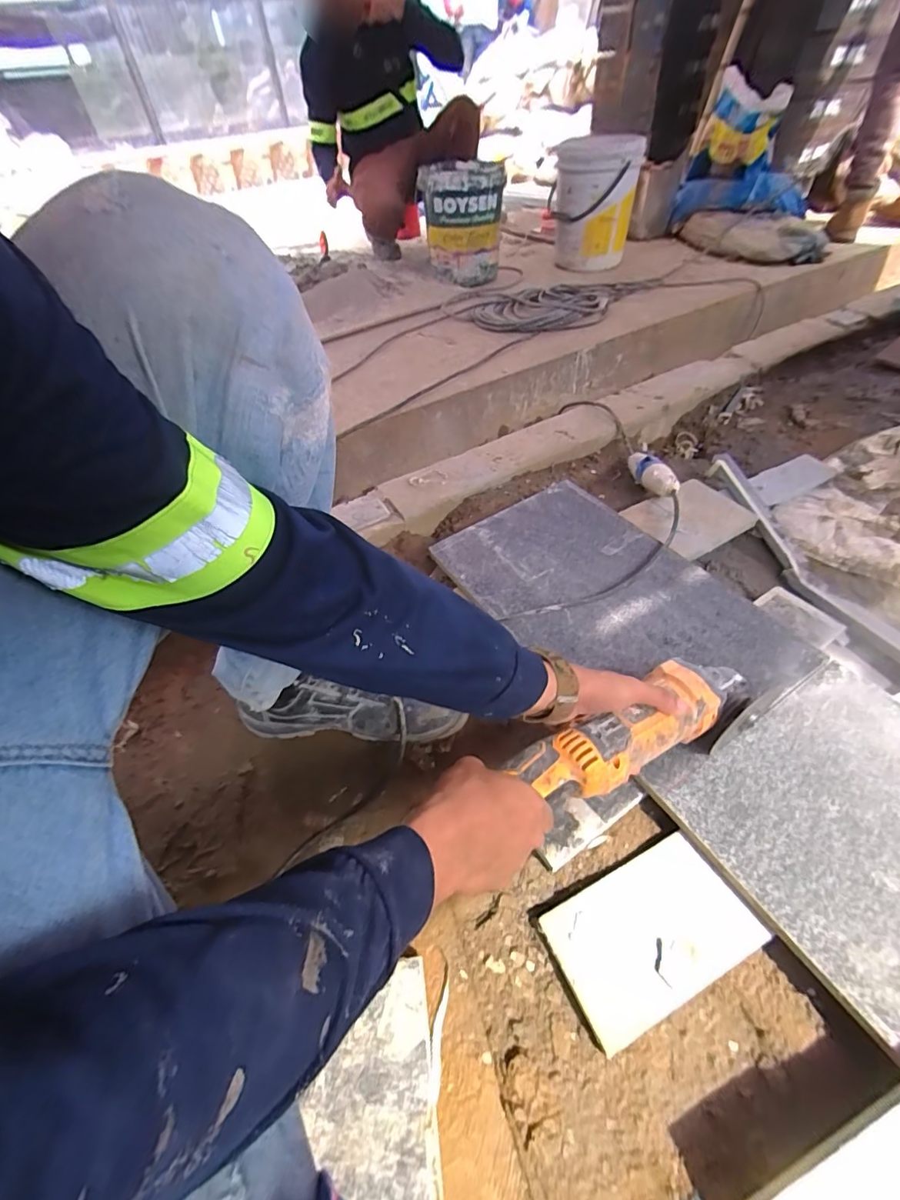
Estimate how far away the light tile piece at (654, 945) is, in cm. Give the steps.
Opposite edges: (578, 1006), (735, 893)
Physical span ≈ 17.6 cm
Span in the image = √((735 − 578)² + (1006 − 893)²) = 193 px
Focal length ≈ 480 px
Depth = focal length × physical span ÷ span in the image = 480 × 17.6 ÷ 193 = 43.8 cm
